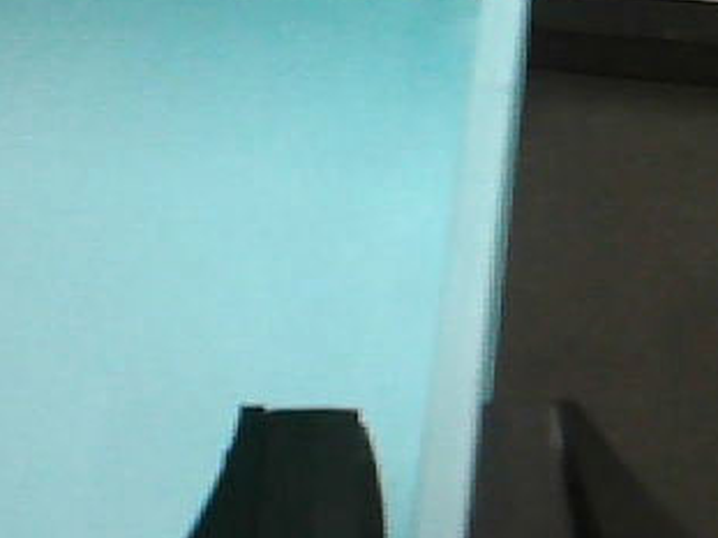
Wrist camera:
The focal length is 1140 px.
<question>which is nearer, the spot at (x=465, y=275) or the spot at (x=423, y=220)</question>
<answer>The spot at (x=465, y=275)</answer>
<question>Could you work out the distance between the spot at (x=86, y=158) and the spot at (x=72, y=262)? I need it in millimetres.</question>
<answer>22 millimeters</answer>
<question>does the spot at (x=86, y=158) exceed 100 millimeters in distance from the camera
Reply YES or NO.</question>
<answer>YES</answer>
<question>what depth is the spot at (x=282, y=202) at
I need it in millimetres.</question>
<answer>225 millimeters</answer>
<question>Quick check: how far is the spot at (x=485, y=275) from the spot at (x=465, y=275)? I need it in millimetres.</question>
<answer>2 millimeters</answer>
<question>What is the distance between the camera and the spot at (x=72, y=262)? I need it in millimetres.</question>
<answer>222 millimeters</answer>
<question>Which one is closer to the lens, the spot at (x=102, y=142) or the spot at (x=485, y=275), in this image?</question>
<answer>The spot at (x=485, y=275)</answer>
